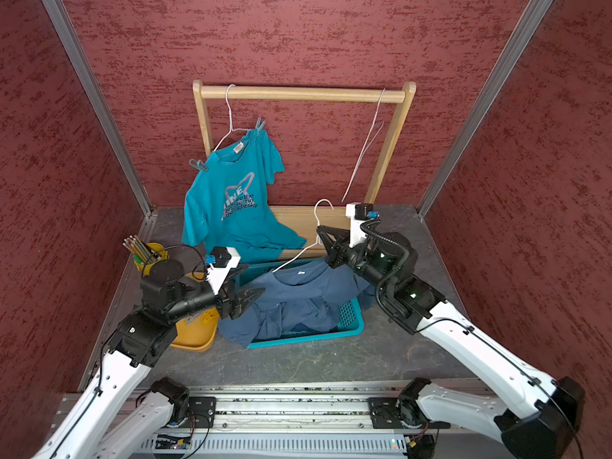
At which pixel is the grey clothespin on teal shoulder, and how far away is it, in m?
(199, 165), 0.711 m
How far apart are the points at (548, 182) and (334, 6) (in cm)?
68.1
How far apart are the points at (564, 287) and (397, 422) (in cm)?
51.0
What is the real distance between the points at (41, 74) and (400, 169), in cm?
114.3
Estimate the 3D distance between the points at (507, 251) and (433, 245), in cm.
35.0
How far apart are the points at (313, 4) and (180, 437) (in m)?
1.134
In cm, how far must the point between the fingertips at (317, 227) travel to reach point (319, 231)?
1.4
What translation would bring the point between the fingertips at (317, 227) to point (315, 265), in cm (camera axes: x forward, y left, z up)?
4.1, -0.2, -9.4
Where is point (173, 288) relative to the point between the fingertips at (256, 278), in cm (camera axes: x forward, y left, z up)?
-14.7, 13.3, 0.5
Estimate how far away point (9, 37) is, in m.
0.606
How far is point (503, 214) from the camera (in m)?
0.841
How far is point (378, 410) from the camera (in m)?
0.756
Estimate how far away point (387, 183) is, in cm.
116.6
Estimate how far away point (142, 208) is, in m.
1.227
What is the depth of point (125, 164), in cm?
105.6
